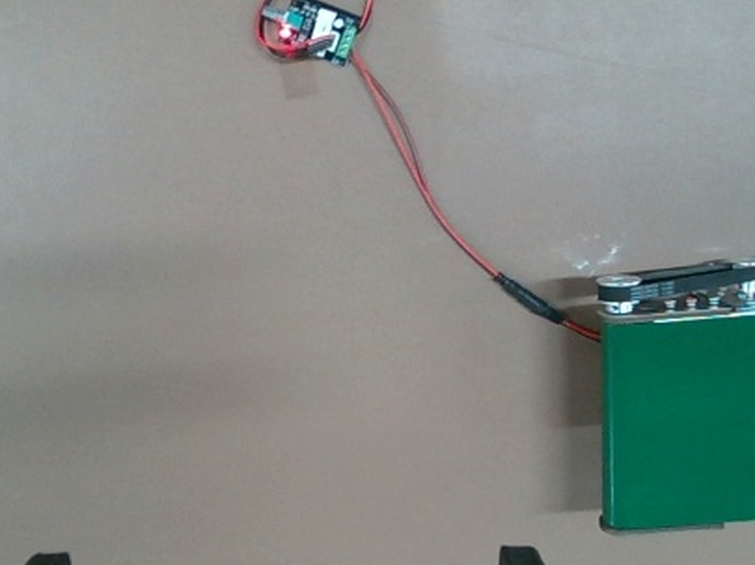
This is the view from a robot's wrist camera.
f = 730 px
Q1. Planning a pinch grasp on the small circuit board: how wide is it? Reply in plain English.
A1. The physical width of the small circuit board comes out to 3.3cm.

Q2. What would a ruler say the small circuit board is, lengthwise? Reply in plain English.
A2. At its longest, the small circuit board measures roughly 5.0cm.

